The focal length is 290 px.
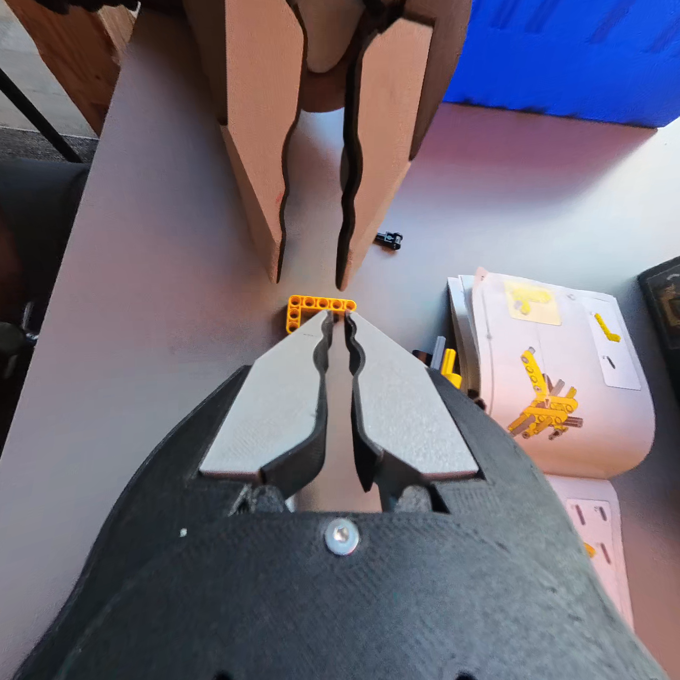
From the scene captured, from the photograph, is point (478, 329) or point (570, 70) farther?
point (570, 70)

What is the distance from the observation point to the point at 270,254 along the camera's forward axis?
5.08 inches

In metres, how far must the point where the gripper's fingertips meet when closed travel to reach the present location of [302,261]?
0.050

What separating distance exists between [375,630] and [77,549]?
0.160 metres

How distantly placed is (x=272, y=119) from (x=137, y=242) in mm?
116

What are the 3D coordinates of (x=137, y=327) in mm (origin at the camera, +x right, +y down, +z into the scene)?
(-111, -7, 156)

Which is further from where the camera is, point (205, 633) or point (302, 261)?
point (302, 261)

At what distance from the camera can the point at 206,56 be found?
0.093 meters

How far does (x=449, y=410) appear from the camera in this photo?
0.262ft

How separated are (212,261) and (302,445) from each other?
0.467 feet

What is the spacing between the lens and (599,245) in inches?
8.56

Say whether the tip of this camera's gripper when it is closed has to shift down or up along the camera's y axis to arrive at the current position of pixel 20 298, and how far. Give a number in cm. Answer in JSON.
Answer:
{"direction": "up", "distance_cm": 2.4}

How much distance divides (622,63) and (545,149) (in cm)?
5.8

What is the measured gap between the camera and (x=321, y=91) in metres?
0.141

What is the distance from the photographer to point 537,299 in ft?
0.526

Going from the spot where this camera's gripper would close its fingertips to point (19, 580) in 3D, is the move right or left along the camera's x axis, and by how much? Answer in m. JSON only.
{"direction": "left", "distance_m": 0.137}

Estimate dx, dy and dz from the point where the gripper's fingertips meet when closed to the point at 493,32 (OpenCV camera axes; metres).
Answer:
(0.096, -0.176, 0.024)

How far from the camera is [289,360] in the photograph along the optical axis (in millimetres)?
99

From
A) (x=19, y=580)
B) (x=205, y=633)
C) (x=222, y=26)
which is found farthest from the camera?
(x=19, y=580)

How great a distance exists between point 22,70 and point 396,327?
5.662 ft

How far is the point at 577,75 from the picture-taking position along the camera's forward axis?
20.6 centimetres

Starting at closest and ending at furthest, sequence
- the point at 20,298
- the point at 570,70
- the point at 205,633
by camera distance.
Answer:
the point at 205,633
the point at 570,70
the point at 20,298

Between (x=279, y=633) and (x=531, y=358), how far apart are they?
15.4 centimetres

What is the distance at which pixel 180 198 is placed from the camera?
17.8cm

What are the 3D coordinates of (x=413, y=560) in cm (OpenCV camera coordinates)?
(1.2, 3.6, 4.7)

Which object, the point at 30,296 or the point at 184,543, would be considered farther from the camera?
the point at 30,296

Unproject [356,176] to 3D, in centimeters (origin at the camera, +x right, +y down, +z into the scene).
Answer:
(0.7, -6.8, 11.9)
